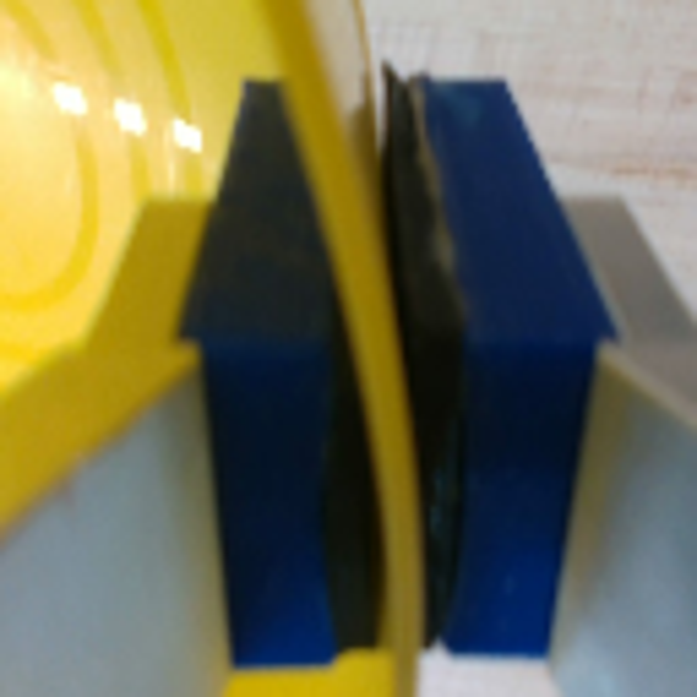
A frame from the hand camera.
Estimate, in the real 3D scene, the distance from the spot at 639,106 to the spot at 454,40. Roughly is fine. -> 8 cm
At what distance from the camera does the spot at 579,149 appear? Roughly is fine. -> 29 cm
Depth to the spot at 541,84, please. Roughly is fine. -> 28 cm
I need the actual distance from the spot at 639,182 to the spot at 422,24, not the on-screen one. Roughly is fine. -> 11 cm
